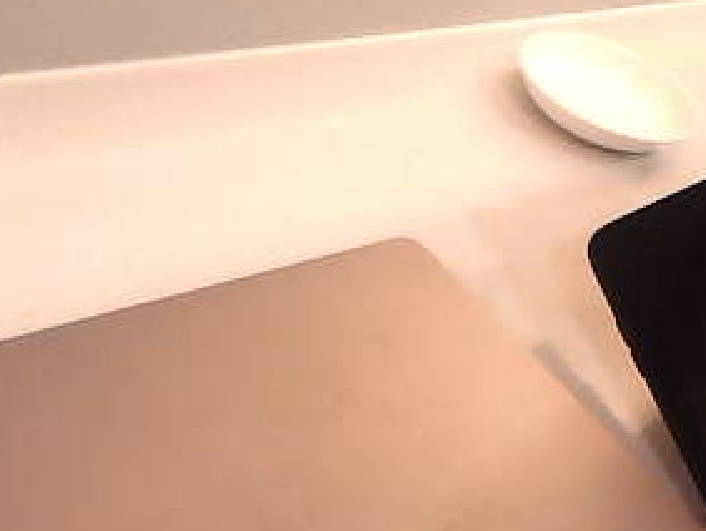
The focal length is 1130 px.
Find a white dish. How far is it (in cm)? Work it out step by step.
Location: (604, 91)
Edges: (522, 45), (679, 139)
Span in pixels = √((679 − 522)² + (139 − 45)²) = 183 px
True span ≈ 9.8 cm
Distance from the camera = focal length × true span / span in pixels = 1130 × 9.8 / 183 = 60.5 cm
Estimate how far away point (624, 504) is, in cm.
36.4
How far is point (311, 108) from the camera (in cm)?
54.5
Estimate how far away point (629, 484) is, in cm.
37.2
